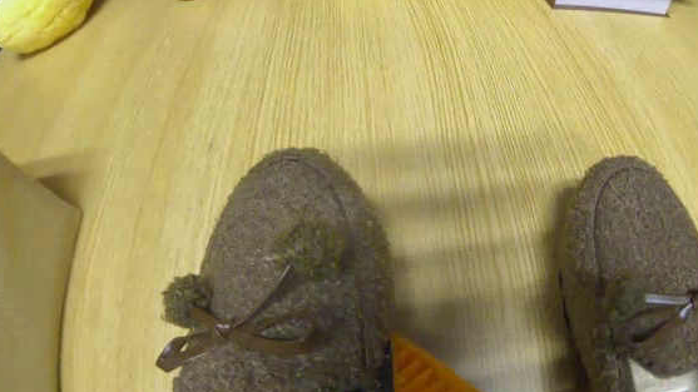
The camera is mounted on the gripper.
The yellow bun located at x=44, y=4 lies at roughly 364mm from the camera.
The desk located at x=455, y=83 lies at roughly 282mm from the camera.
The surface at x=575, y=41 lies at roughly 290mm from the camera.
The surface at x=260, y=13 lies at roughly 371mm from the camera.
